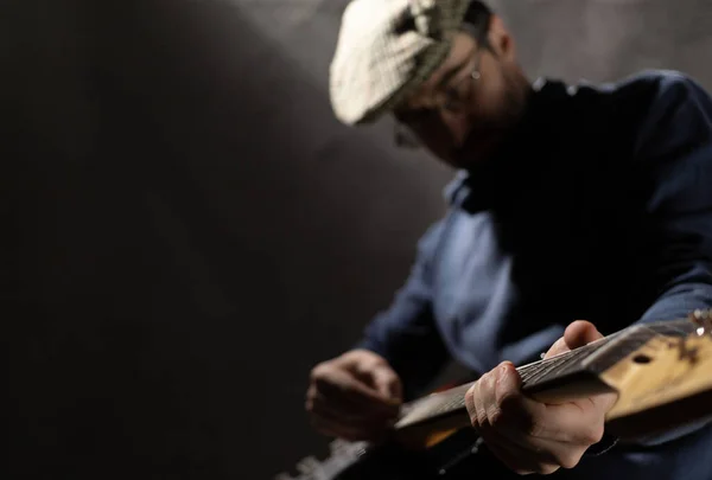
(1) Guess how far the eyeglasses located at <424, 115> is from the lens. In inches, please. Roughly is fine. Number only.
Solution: 60
